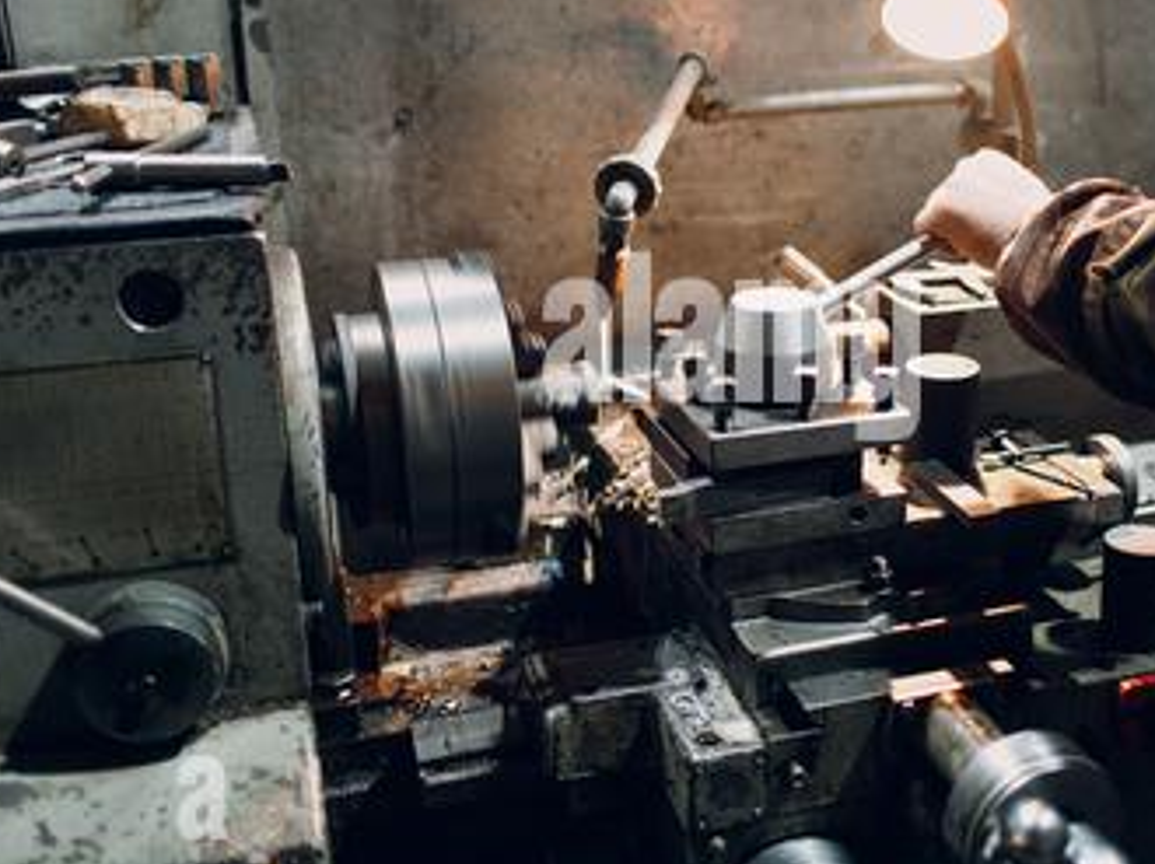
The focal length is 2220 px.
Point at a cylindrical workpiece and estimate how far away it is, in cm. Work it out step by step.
Location: (1139, 589)
Edge pixels: (1139, 652), (1142, 526)
Apparent span = sqrt((1142 - 1139)**2 + (652 - 526)**2) = 126 px
Physical span ~ 9.4 cm
Depth = focal length * physical span / apparent span = 2220 * 9.4 / 126 = 165.6 cm
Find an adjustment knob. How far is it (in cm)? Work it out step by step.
Location: (152, 666)
Edge pixels: (110, 739), (194, 592)
Apparent span = sqrt((194 - 110)**2 + (739 - 592)**2) = 169 px
Physical span ~ 11.5 cm
Depth = focal length * physical span / apparent span = 2220 * 11.5 / 169 = 151.1 cm
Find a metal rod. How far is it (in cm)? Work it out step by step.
Location: (845, 99)
Edge pixels: (701, 113), (978, 92)
Apparent span = sqrt((978 - 701)**2 + (113 - 92)**2) = 278 px
Physical span ~ 27.3 cm
Depth = focal length * physical span / apparent span = 2220 * 27.3 / 278 = 218.0 cm
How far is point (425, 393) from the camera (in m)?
1.59
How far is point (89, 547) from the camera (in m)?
1.51
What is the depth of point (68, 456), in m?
1.49
